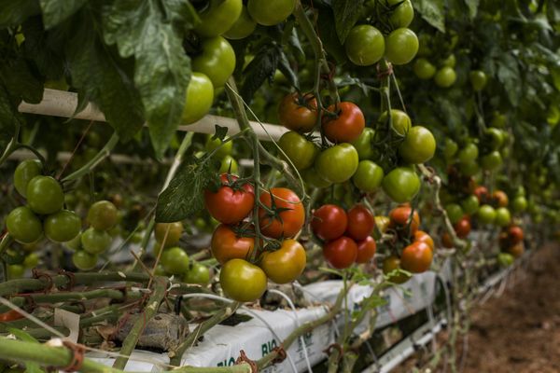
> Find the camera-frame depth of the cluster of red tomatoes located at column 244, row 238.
1.218 metres
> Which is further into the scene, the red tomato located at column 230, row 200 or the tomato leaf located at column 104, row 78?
the red tomato
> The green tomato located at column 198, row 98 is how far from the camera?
1.009 metres
